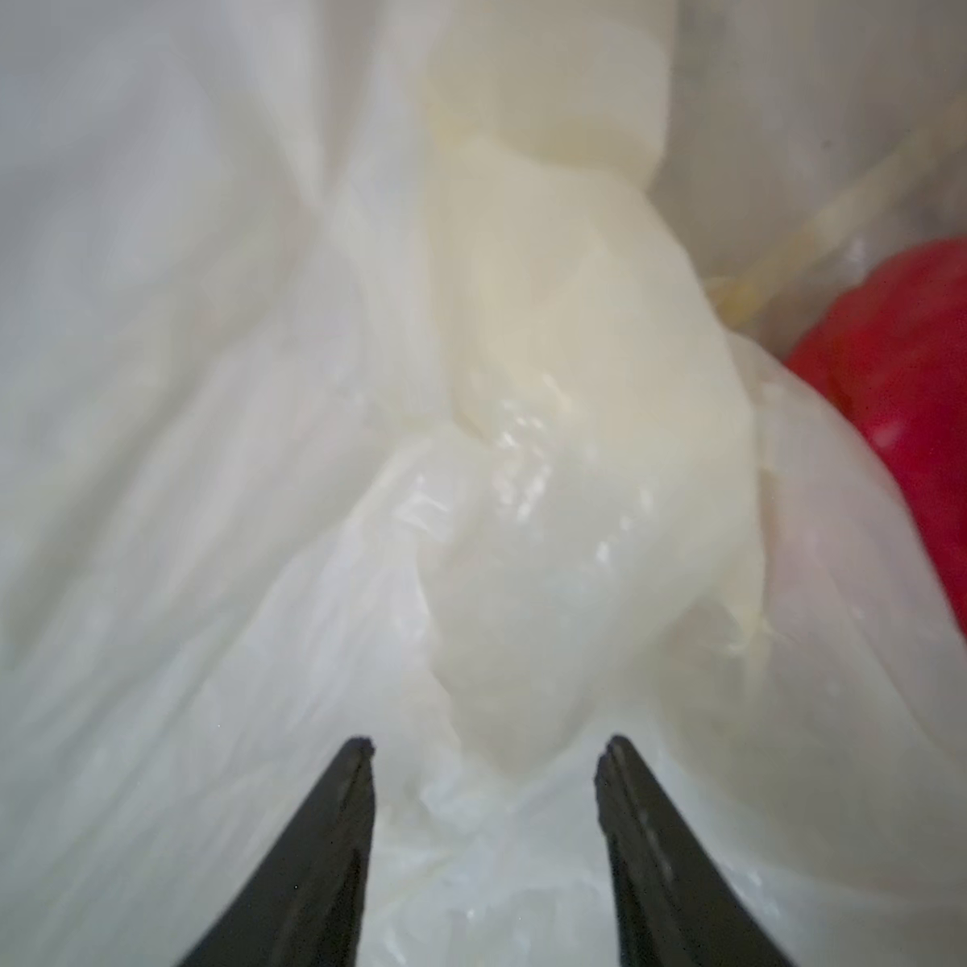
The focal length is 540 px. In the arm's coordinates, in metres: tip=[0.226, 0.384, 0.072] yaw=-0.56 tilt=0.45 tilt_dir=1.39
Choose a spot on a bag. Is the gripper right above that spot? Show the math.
Bag: pixel (66, 503)
Spot straight below the gripper: (526, 651)
Error right in the image ≈ -0.154 m
Error up in the image ≈ 0.035 m
Image right, in the arm's axes = (cos(yaw), sin(yaw)) = (cos(-0.56), sin(-0.56)) = (0.847, -0.531)
Image up, in the arm's axes = (-sin(yaw), cos(yaw)) = (0.531, 0.847)
Move = error right * image right + error up * image up = -0.154 * (0.847, -0.531) + 0.035 * (0.531, 0.847) = (-0.112, 0.111) m
New position = tip + move = (0.226, 0.384) + (-0.112, 0.111) = (0.114, 0.495) m
Distance to move = sqrt((-0.112)^2 + 0.111^2) = 0.158 m
Lined up (within 0.02 m)? 0.158 >= 0.02, so no
